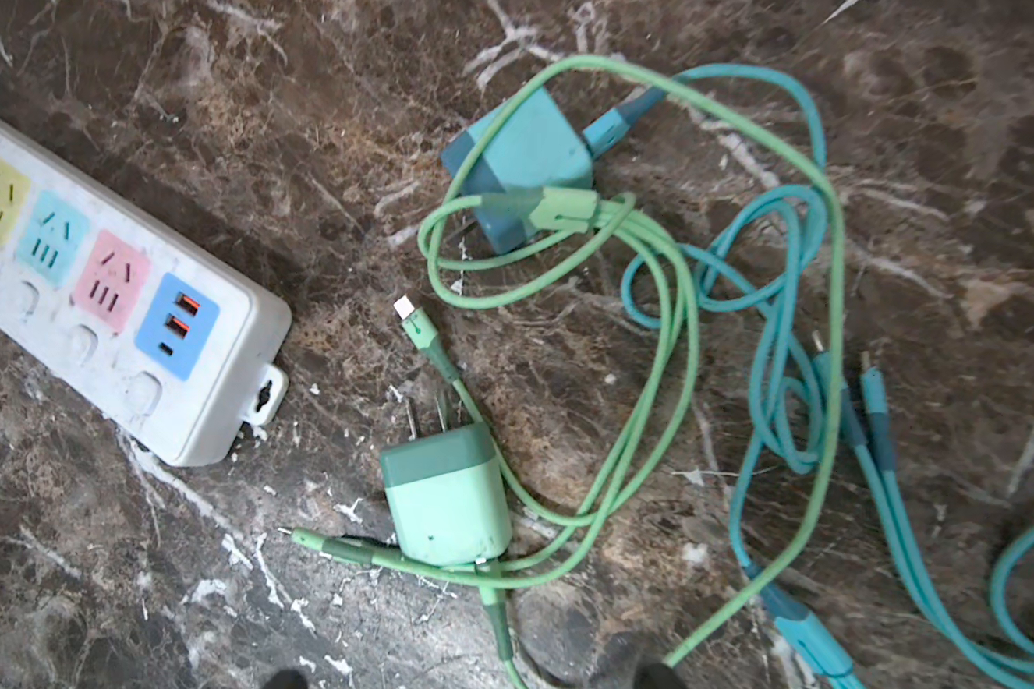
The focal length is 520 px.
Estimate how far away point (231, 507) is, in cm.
24.6
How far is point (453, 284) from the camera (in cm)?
22.5
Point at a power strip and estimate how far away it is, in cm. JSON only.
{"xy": [41, 250], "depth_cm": 24.4}
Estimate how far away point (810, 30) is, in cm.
19.5
